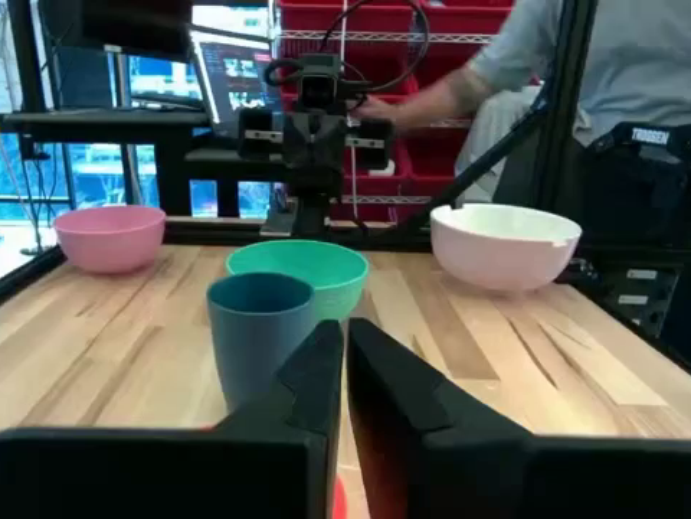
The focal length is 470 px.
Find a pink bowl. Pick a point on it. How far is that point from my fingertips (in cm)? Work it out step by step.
Where the fingertips would meet: at (339, 346), depth: about 11.0 cm
Pink bowl: at (111, 237), depth: about 57.8 cm
Ahead = object depth - fingertip depth = 57.8 - 11.0 = 46.8 cm
Right of the fingertips: about -23.9 cm
Down from the fingertips: about -5.4 cm
Straight-line distance = sqrt(ahead^2 + right^2 + down^2) = sqrt(46.8^2 + (-23.9)^2 + (-5.4)^2) = 52.8 cm
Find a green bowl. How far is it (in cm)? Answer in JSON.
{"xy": [331, 267], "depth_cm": 48.0}
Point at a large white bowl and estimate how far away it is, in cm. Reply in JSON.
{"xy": [504, 245], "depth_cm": 53.7}
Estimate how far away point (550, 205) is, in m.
0.724
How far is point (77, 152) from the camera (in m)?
3.327
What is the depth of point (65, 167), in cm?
335.3
